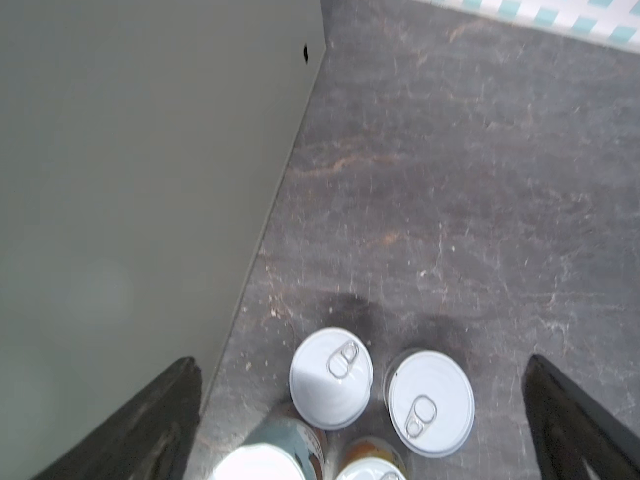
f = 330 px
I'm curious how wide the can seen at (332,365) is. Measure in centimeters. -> 7.3 cm
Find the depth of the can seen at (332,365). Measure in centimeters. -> 29.8 cm
